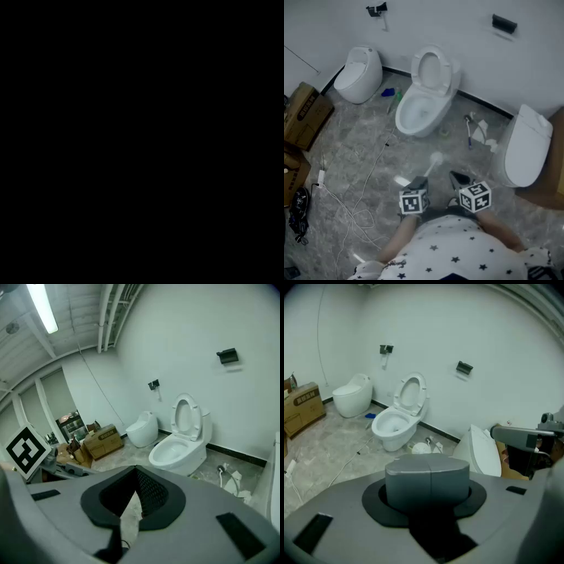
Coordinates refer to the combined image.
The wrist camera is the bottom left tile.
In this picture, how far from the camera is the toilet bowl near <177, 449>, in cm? Roughly 95.4cm.
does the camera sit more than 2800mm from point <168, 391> Nope.
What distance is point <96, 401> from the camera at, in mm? Roughly 2047mm.
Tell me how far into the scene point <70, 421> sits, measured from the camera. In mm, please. Roughly 2045mm.
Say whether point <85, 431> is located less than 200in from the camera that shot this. Yep.
